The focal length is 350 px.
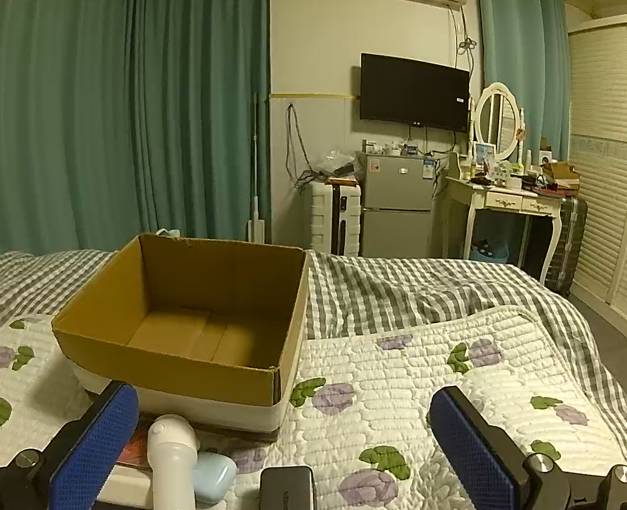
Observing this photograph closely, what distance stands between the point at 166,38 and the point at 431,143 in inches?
73.54

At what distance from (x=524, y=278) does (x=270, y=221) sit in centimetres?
184.1

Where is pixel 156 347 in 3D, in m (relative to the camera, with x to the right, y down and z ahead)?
(-0.186, 0.109, 0.377)

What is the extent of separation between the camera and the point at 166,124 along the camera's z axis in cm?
203.7

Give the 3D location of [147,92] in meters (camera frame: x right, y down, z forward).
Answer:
(-1.059, -1.091, 1.942)

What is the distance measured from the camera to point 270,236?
230.2 centimetres

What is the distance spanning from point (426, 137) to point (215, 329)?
206.4 cm

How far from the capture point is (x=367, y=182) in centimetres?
181.0

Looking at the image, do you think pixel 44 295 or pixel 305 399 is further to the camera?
pixel 44 295

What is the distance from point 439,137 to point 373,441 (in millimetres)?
2170

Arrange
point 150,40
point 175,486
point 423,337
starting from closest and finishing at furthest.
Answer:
point 175,486, point 423,337, point 150,40

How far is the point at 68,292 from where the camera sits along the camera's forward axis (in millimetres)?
453

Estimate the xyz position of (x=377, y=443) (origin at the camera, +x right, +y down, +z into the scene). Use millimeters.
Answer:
(61, 168, 280)

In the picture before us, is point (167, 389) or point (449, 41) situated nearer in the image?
point (167, 389)

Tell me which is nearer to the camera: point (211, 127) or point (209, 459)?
point (209, 459)

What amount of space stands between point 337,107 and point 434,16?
3.245 feet

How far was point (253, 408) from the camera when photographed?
25.8 cm

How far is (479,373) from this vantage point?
13.76 inches

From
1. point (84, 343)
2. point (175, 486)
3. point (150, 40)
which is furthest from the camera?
point (150, 40)

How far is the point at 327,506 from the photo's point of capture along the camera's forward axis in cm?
22.3

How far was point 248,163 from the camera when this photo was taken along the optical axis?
7.152ft

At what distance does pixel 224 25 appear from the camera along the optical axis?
1.869 meters
